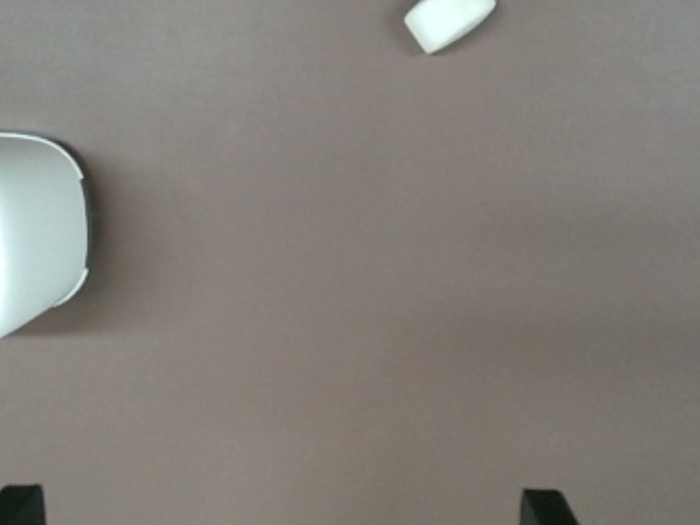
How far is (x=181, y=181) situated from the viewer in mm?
623

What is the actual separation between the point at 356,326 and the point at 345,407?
68 millimetres

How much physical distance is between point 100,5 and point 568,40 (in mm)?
354

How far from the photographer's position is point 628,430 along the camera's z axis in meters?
0.663

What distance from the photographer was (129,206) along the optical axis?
62.7 cm

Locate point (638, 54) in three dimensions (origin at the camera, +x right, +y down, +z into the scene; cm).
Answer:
(21.8, -15.7, 60.6)

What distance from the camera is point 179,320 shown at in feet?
2.115

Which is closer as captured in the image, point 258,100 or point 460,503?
point 258,100

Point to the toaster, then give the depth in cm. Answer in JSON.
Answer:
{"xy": [11, 245], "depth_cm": 48.8}

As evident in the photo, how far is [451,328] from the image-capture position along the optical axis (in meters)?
0.646

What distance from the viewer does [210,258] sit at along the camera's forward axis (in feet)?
2.083

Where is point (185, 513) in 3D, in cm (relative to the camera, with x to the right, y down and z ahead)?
(-13.7, 20.9, 67.6)

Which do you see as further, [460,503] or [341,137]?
[460,503]

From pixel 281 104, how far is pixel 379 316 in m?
0.183

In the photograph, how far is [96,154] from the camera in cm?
61.9

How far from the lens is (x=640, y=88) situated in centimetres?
61.1

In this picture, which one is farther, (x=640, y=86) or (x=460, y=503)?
(x=460, y=503)

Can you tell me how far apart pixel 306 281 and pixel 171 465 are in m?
0.193
